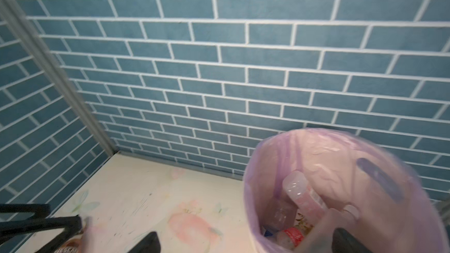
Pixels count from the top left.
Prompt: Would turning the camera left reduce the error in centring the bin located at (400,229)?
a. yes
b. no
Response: b.

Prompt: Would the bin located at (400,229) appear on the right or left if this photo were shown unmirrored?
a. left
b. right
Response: b.

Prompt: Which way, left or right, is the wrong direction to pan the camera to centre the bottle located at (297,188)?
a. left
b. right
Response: a.

